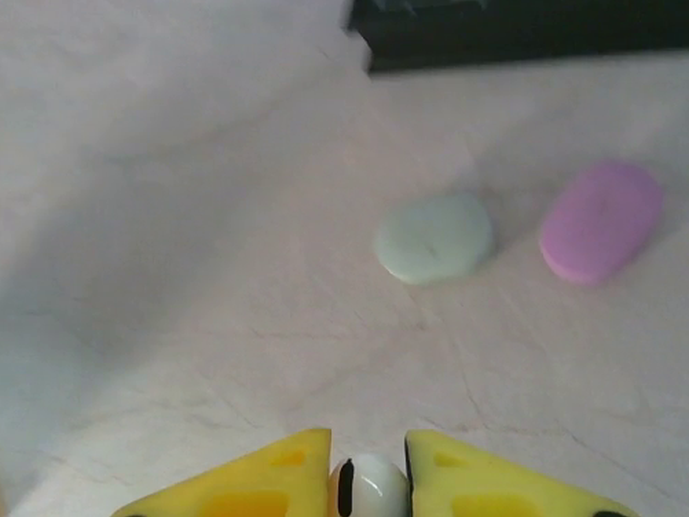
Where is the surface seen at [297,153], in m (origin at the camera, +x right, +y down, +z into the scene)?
(-0.030, -0.068, 0.348)

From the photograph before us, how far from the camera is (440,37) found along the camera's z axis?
305mm

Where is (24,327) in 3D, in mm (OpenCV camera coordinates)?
(-226, 49, 386)

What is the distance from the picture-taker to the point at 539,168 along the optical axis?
0.931 ft

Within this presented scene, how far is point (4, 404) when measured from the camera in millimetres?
368

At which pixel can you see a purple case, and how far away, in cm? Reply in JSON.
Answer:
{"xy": [600, 220], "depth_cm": 23.8}

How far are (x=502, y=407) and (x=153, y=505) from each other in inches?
8.38

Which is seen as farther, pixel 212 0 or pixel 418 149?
pixel 212 0

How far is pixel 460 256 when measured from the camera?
0.258 m

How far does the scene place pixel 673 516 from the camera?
0.703ft

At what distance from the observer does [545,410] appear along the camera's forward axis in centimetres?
24.5

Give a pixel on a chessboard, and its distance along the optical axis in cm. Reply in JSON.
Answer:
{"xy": [589, 0], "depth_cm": 26.3}

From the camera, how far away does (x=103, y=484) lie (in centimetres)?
31.8

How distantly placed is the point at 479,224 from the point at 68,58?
0.410 metres

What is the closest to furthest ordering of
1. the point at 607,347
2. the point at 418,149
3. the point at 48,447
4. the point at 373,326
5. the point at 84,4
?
the point at 607,347
the point at 373,326
the point at 418,149
the point at 48,447
the point at 84,4

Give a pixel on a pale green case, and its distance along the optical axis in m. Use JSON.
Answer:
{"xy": [432, 238], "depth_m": 0.264}

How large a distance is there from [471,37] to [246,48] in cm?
17.6

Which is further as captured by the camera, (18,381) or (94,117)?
(94,117)

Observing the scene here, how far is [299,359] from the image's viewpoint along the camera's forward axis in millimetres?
299

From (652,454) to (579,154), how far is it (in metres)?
0.148
